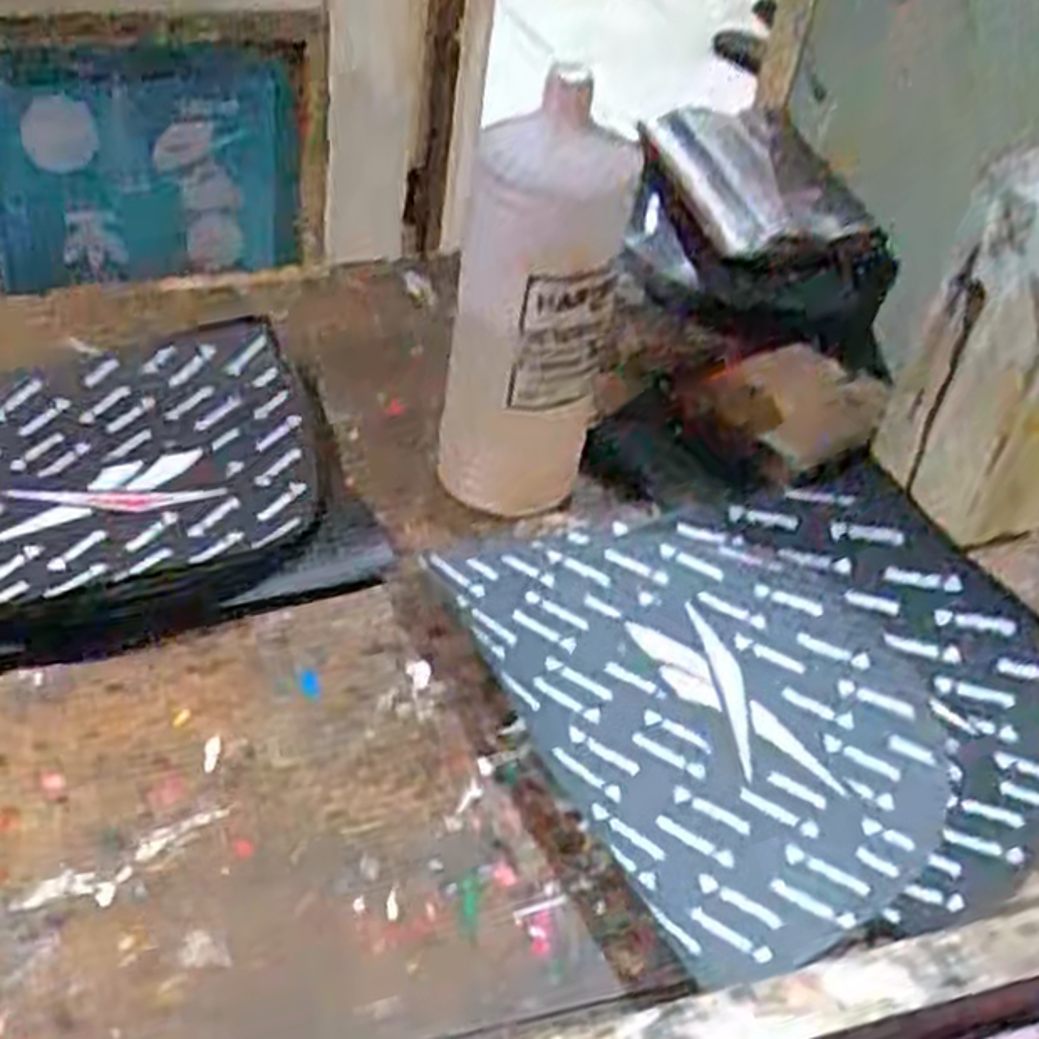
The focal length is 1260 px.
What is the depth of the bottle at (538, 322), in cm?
68.0
